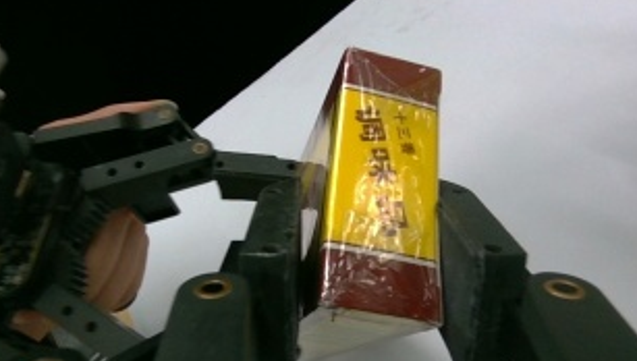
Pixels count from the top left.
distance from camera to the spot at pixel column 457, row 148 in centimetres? Around 27.0cm
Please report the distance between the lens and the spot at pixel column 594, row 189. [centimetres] Around 20.7cm
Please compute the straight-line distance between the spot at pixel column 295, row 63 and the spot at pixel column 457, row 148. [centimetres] Around 24.8cm
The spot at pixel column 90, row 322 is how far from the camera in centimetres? Around 14.7cm
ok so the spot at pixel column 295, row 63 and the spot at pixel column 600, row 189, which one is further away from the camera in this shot The spot at pixel column 295, row 63
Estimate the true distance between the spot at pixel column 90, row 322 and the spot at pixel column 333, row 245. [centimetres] Around 10.5cm
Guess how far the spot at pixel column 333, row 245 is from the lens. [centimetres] Around 8.4cm
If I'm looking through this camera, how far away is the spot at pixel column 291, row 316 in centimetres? Around 7.6cm
